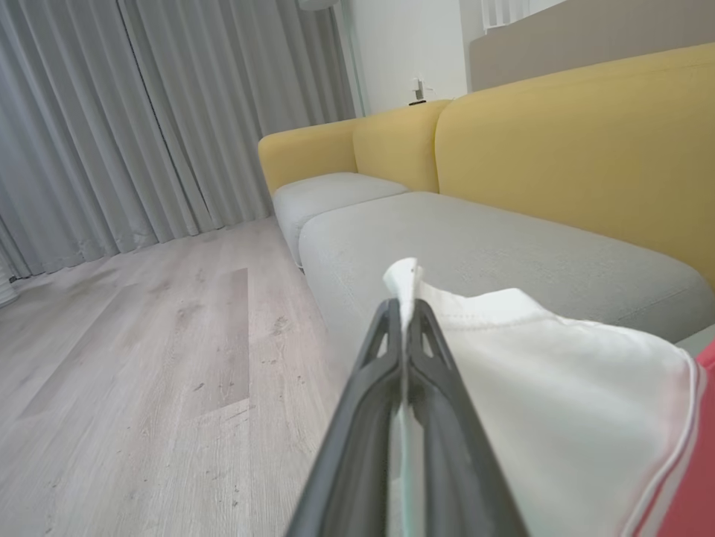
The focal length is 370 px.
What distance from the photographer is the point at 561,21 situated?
3.500 feet

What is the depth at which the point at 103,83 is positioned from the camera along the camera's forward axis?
2.836 metres

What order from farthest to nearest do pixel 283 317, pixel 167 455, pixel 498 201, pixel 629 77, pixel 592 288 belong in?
1. pixel 283 317
2. pixel 498 201
3. pixel 167 455
4. pixel 629 77
5. pixel 592 288

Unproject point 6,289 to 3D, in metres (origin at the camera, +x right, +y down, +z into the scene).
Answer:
(-2.179, 0.130, 2.429)

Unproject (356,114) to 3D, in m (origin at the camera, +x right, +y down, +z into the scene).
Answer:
(-0.004, -1.397, 3.378)

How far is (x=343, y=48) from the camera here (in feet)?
10.360

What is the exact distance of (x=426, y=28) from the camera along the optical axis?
5.932 feet

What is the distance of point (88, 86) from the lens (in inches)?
111.32

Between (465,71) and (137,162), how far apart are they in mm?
2606

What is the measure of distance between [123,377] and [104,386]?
5.6 cm

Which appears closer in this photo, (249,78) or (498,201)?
(498,201)

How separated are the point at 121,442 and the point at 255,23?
3113 millimetres

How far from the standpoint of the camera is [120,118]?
115.10 inches

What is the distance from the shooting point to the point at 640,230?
65.5 cm

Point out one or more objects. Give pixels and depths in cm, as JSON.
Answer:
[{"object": "yellow backrest", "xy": [635, 149], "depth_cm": 63.3}]

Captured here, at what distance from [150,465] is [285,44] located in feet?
10.437

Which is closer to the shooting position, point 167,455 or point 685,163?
point 685,163

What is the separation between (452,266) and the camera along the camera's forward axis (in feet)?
2.152
